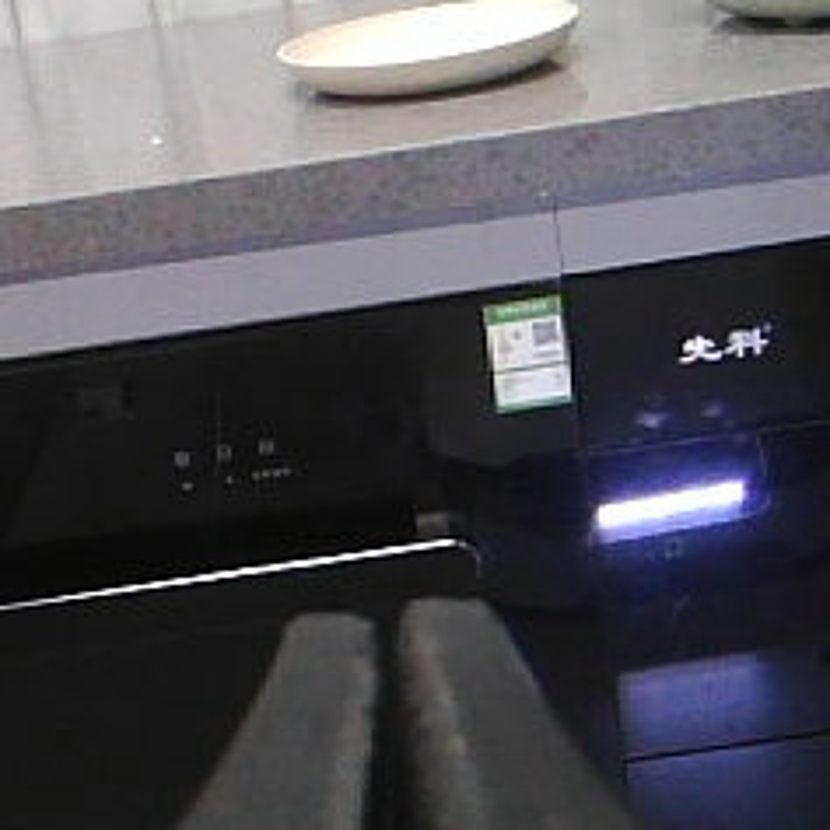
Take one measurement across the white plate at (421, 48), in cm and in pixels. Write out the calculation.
True size ≈ 17.2 cm
Opposite edges: (294, 70), (571, 24)
Apparent size = √((571 − 294)² + (70 − 24)²) = 281 px
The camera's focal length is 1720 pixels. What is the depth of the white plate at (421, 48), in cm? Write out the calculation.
Distance from the camera = focal length × true size / apparent size = 1720 × 17.2 / 281 = 105.3 cm
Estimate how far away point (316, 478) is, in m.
1.000
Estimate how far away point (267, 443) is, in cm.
99.2
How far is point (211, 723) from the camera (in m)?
1.033
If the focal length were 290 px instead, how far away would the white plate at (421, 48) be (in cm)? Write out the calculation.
Distance from the camera = focal length × true size / apparent size = 290 × 17.2 / 281 = 17.8 cm
